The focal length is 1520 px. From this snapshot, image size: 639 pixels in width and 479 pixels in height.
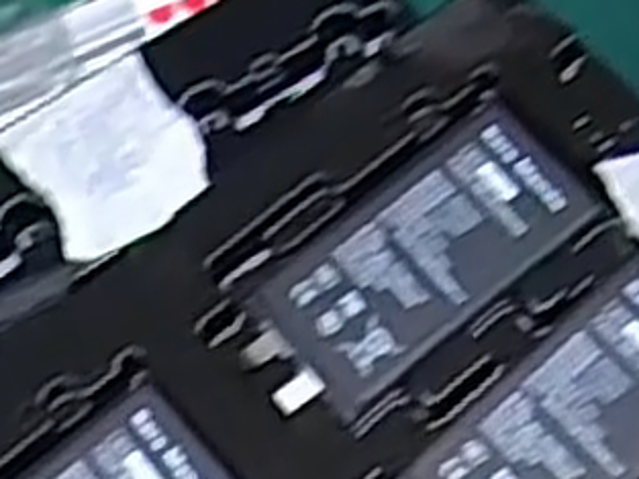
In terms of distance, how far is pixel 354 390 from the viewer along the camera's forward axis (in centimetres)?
37.9

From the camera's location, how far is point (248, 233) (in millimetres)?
396

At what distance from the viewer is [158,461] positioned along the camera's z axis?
1.231ft

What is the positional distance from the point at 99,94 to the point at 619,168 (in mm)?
143

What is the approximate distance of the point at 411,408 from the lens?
0.376 metres

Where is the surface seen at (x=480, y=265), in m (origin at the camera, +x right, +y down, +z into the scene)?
(0.041, 0.007, 0.388)

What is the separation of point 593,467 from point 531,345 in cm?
3.5

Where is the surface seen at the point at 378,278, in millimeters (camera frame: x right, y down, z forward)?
(15, 10, 387)

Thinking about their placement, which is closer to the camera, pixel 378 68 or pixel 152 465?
pixel 152 465

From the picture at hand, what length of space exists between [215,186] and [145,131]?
27mm

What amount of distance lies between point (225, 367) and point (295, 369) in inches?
0.69

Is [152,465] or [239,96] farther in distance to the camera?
[239,96]

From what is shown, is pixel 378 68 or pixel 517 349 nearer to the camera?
pixel 517 349

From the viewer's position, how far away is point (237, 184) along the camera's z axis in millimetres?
407

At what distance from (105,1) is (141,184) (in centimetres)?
7.4

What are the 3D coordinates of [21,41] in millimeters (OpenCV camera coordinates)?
(-86, -57, 446)

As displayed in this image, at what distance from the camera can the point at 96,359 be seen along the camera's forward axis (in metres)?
0.383

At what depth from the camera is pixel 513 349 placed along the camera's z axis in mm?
380

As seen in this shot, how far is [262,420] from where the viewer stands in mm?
378

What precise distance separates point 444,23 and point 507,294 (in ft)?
0.268

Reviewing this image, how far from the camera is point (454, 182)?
39.7 cm
